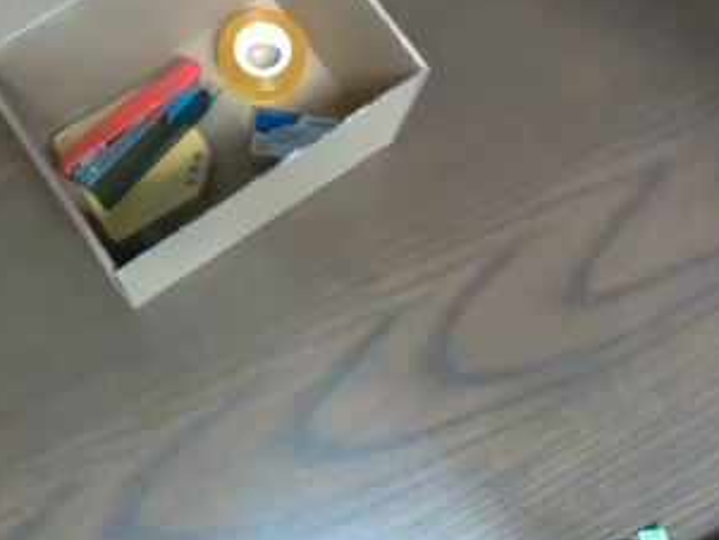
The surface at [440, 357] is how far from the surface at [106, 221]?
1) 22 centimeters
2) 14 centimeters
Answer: 1
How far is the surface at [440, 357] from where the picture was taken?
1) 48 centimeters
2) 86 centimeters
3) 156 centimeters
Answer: 1
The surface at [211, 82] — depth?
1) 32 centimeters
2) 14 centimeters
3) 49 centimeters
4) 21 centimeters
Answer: 3
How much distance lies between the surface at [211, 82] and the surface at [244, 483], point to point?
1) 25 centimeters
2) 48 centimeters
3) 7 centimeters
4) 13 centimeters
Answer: 1
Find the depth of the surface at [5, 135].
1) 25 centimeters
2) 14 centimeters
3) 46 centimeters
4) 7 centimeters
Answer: 3
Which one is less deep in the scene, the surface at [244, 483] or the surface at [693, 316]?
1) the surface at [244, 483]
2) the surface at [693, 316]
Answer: 1
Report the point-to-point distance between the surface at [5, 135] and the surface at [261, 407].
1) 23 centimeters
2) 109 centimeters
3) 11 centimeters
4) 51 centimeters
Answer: 1
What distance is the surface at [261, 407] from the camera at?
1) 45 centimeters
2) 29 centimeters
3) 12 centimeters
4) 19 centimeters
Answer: 1
